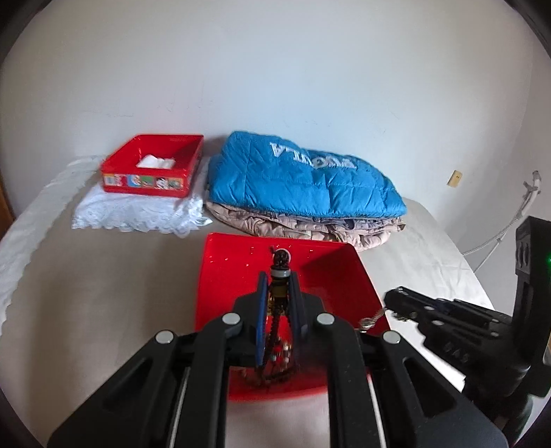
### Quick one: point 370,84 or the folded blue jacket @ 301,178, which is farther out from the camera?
point 370,84

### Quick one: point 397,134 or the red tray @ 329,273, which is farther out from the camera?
point 397,134

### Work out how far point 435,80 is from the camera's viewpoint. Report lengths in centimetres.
50.2

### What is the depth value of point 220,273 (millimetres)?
344

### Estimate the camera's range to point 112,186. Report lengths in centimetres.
38.8

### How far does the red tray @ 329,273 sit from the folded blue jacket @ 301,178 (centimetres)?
20.1

